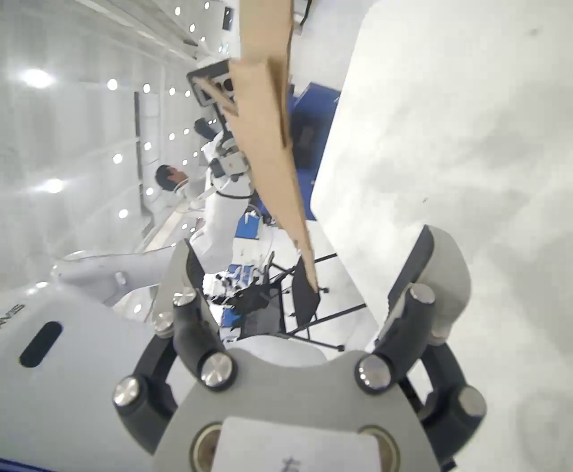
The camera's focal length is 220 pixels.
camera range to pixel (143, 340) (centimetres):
32.3
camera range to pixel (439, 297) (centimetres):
7.6
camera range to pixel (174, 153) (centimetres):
626.3
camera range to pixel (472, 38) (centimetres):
25.4
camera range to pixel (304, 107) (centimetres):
90.4
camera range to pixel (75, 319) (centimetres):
28.4
